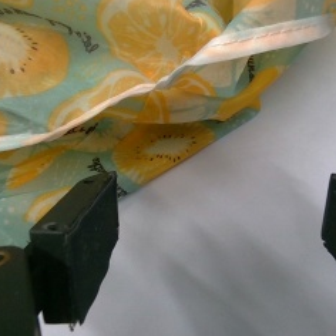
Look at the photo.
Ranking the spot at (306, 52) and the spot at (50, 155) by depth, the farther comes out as the spot at (306, 52).
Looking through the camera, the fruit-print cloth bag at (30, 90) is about 4.1 inches away.
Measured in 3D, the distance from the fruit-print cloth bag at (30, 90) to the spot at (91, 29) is 1.3 inches.
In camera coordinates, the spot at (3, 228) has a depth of 4.4 inches.
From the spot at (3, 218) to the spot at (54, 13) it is 2.9 inches.
